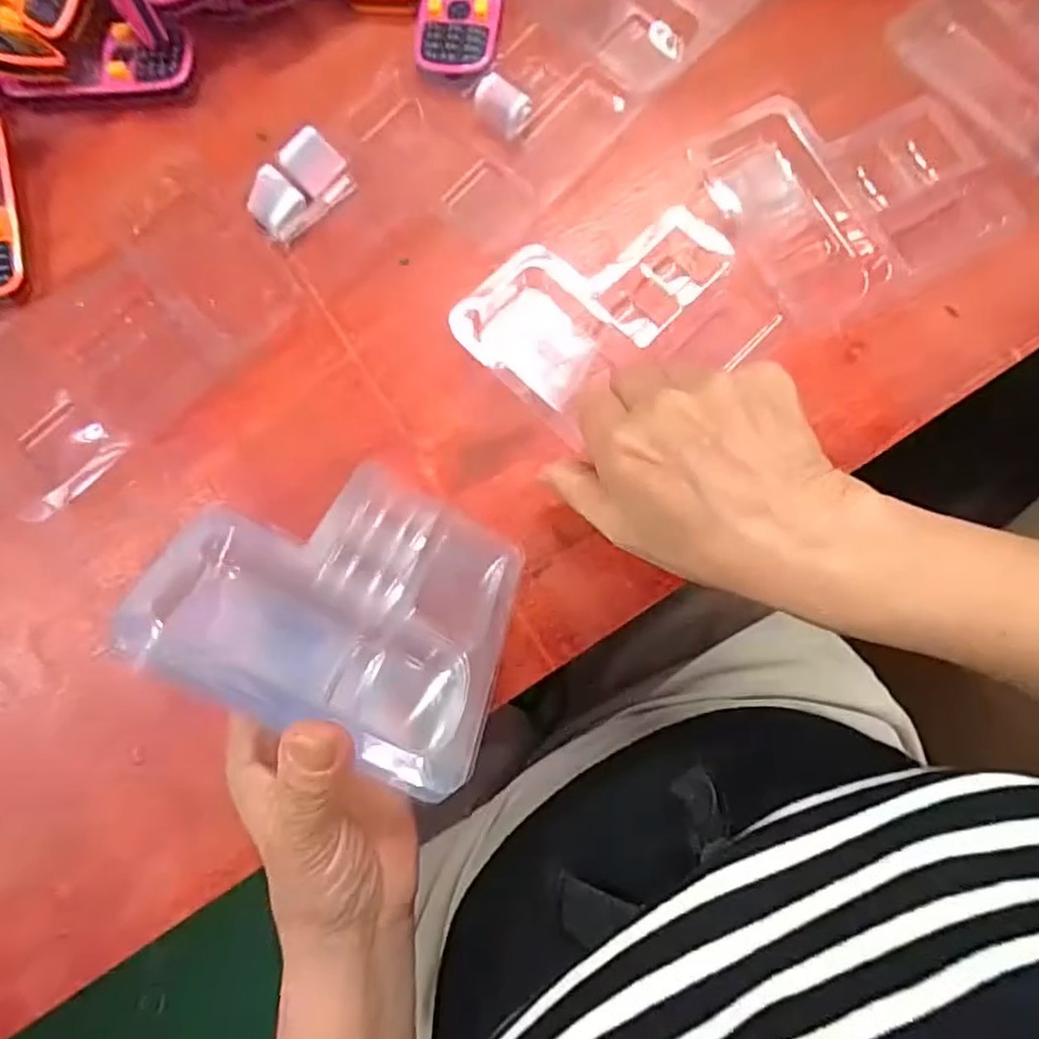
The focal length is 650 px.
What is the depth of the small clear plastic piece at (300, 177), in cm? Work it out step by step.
Endpoints: (255, 222), (337, 150)
Physical size ≈ 5.8 cm
Size in pixels = √((337 − 255)² + (222 − 150)²) = 109 px
Depth = focal length × physical size / size in pixels = 650 × 5.8 / 109 = 34.6 cm
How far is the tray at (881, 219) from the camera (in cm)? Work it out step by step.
Endpoints: (740, 247), (968, 133)
Physical size ≈ 13.2 cm
Size in pixels = √((968 − 740)² + (247 − 133)²) = 255 px
Depth = focal length × physical size / size in pixels = 650 × 13.2 / 255 = 33.6 cm
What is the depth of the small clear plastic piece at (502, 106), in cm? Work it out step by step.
Endpoints: (476, 85), (528, 125)
Physical size ≈ 3.5 cm
Size in pixels = √((528 − 476)² + (125 − 85)²) = 66 px
Depth = focal length × physical size / size in pixels = 650 × 3.5 / 66 = 34.5 cm
